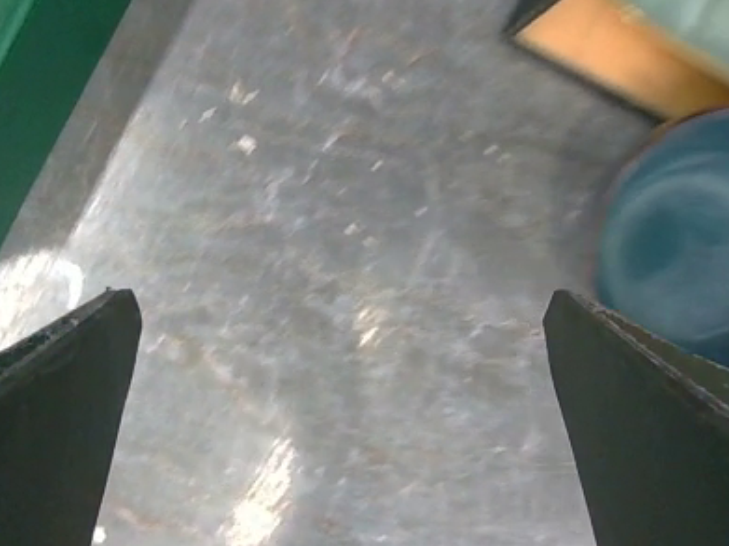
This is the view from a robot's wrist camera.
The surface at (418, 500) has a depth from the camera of 370 millimetres.
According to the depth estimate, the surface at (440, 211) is 353 millimetres from the camera.
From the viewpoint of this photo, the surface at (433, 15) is 340 millimetres away.
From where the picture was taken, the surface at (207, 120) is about 341 millimetres away.
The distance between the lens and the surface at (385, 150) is 348 millimetres.
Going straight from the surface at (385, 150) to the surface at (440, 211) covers 40 millimetres.
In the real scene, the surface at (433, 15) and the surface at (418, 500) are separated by 236 millimetres, point to point.
